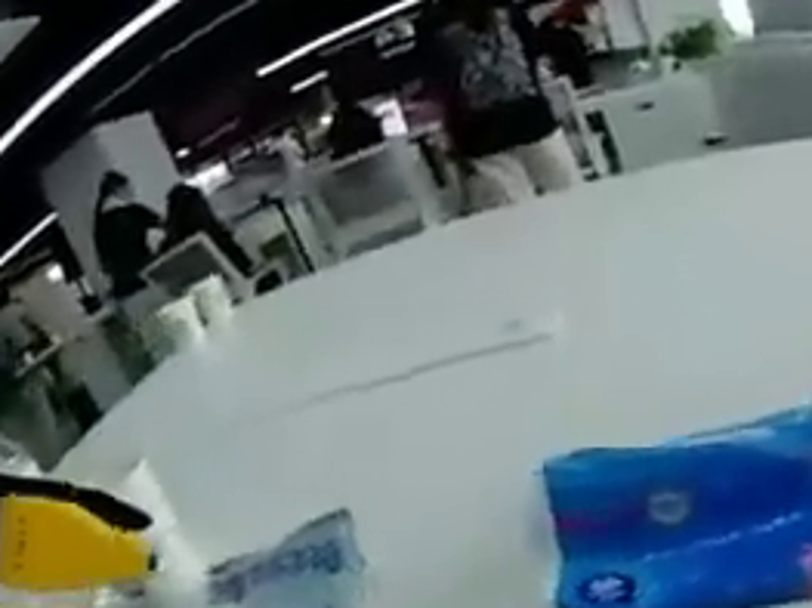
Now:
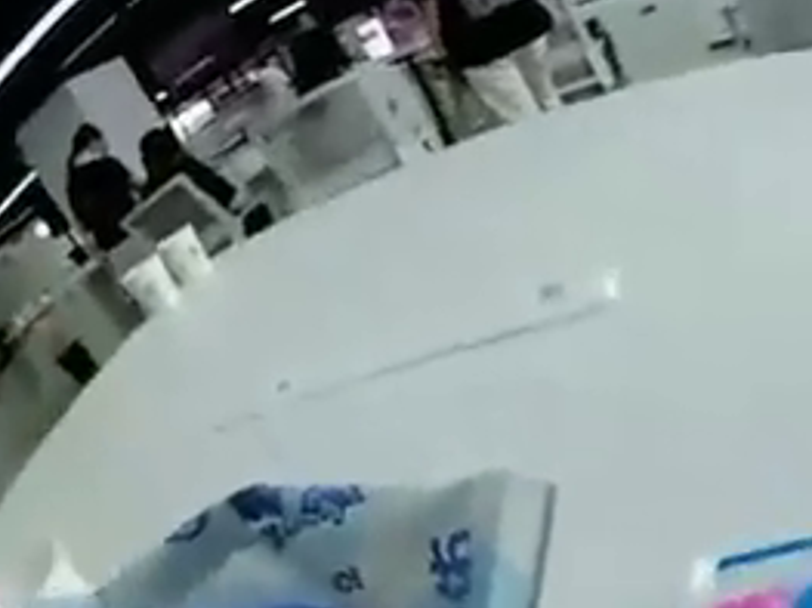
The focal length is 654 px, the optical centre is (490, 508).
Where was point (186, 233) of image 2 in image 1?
[213, 281]
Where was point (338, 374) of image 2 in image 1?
[346, 382]
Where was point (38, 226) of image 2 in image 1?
[52, 270]
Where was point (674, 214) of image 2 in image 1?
[612, 273]
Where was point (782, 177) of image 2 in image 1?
[701, 245]
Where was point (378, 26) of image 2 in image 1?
[394, 106]
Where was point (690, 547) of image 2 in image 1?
hidden
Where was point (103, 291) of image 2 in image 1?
[114, 339]
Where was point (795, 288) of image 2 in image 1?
[683, 316]
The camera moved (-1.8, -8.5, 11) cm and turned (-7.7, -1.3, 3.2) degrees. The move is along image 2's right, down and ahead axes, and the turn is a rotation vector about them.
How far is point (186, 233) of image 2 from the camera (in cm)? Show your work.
Match in image 1: (213, 281)
Lens distortion: too large to triangulate
Estimated depth ~ 90.5 cm
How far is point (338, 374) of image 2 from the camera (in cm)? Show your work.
Match in image 1: (346, 382)
Lens distortion: small
Without the rotation = (346, 382) rotated by (7.7, 1.3, -3.2) degrees = (347, 297)
Parallax in y = 297 - 374 = -77 px
Pixels from centre = 297 - 508 = -211 px
Depth = (focal length * move down - pixels from centre * move ahead) / parallax = (654 * (-8.5) - (-211) * 11) / (-77) = (-5559 - (-2321)) / (-77) = -3238 / (-77) = 42.1 cm
